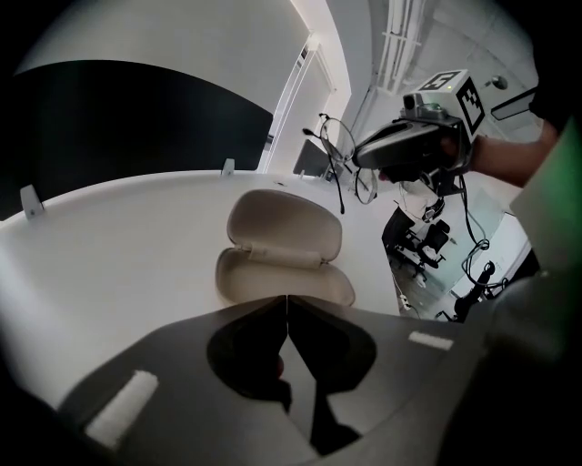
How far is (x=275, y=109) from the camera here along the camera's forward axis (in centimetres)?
73.0

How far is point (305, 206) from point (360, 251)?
24.7cm

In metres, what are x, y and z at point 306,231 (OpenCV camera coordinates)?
(0.024, 0.001, 0.185)

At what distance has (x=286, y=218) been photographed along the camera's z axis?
6.89 inches

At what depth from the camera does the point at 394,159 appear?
111mm

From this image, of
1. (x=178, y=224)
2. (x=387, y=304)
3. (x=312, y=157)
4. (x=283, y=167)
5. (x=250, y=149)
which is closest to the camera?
(x=178, y=224)

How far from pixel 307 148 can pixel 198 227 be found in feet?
2.788

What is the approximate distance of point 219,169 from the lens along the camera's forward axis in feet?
1.299

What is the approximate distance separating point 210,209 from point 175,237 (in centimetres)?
9.4

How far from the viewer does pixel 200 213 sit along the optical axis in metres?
0.213

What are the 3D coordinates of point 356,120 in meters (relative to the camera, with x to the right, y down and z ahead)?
(1.285, -2.103, 2.043)

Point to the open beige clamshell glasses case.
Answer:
(283, 249)

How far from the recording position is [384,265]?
0.329 meters

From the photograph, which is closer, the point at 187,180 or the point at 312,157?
the point at 187,180

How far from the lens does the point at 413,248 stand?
2369mm

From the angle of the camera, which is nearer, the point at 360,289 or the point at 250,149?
the point at 360,289

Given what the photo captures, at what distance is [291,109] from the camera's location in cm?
82.8

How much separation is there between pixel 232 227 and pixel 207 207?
0.135m
